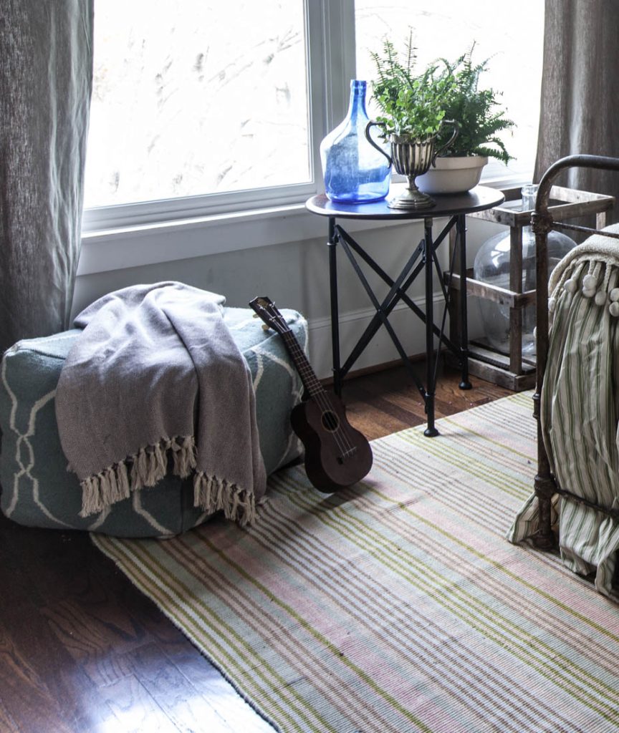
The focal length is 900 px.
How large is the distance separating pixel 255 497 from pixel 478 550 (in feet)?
1.84

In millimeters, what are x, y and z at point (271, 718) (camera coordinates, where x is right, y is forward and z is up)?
(-65, 1567, -612)

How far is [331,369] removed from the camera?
3.08 metres

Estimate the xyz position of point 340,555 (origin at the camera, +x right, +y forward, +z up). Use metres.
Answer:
(0.07, 2.06, -0.43)

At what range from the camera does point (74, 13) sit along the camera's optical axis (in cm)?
225

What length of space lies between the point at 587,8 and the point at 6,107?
1.98 meters

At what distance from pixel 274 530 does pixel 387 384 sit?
1009 millimetres

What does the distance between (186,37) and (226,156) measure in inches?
14.1

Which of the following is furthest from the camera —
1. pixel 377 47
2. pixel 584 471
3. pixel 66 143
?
pixel 377 47

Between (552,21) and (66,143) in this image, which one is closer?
(66,143)

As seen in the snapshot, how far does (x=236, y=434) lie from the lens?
2119 millimetres

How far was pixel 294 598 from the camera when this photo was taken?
1912mm

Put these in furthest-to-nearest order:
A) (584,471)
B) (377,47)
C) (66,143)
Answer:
(377,47) > (66,143) > (584,471)

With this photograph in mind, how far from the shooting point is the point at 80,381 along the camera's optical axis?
6.67ft

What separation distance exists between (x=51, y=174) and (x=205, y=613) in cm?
116

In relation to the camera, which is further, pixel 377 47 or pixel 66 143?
pixel 377 47

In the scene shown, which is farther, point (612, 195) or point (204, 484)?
point (612, 195)

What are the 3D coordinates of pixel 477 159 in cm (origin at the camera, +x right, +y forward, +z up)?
(49, 263, 60)

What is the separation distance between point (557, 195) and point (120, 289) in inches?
59.8

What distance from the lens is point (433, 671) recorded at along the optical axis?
65.6 inches

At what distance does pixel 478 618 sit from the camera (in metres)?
1.81

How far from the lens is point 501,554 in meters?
2.02

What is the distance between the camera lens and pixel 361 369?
3.15 m
